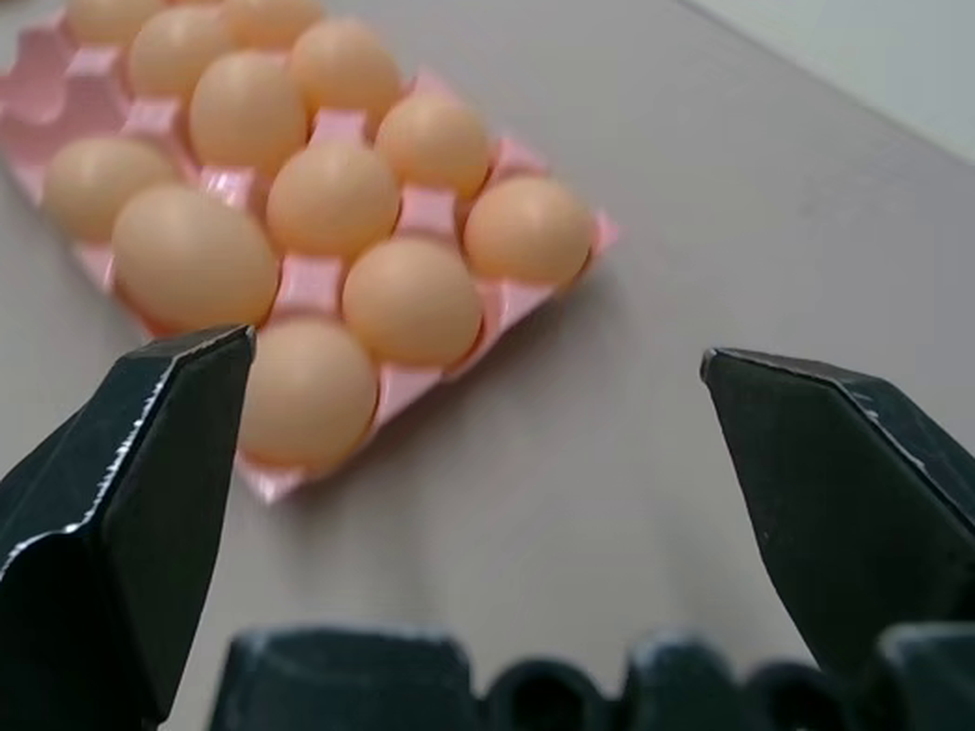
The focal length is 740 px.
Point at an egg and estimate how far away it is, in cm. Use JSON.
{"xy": [192, 259], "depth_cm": 20.0}
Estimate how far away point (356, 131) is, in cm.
25.1
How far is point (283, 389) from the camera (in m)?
0.183
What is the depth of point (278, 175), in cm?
24.7
